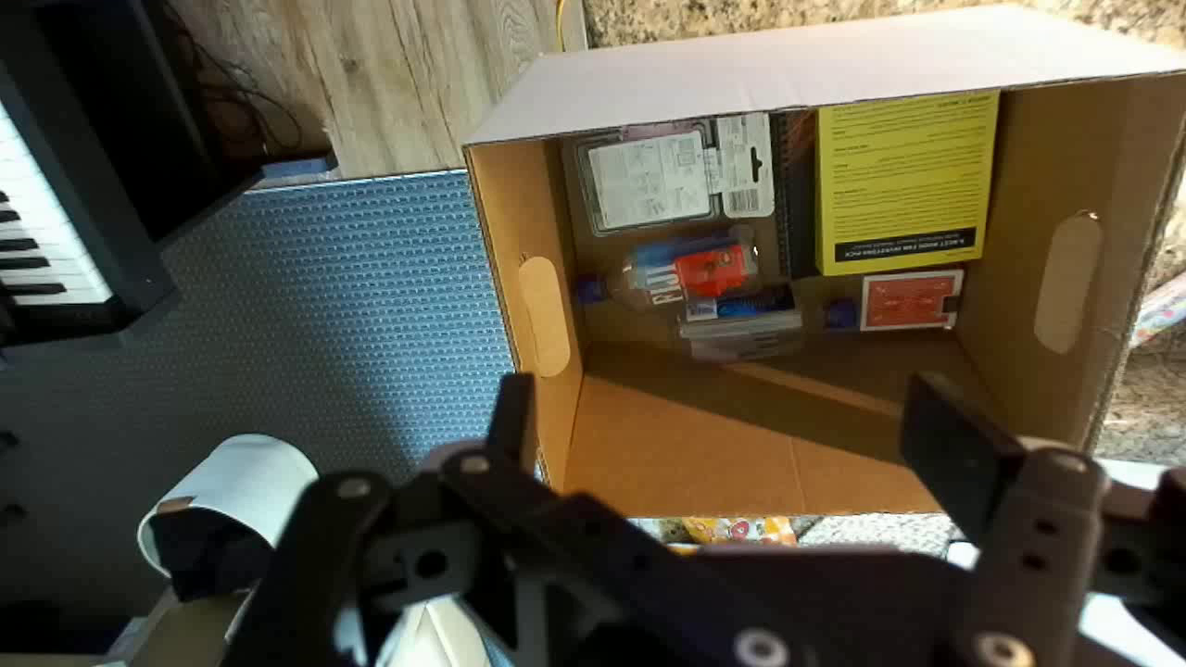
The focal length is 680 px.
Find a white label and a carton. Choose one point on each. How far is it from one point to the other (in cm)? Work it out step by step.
White label: pixel (649, 172), depth ≈ 58.4 cm
Carton: pixel (681, 436), depth ≈ 58.6 cm
Gap in the image plane ≈ 22.9 cm
Depth gap = 58.6 - 58.4 = 0.2 cm
Total distance = √(gap in the image plane² + depth gap²) = √(22.9² + 0.2²) = 22.9 cm
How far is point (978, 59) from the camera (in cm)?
38.6
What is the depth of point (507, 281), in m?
0.406
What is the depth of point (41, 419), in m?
2.156
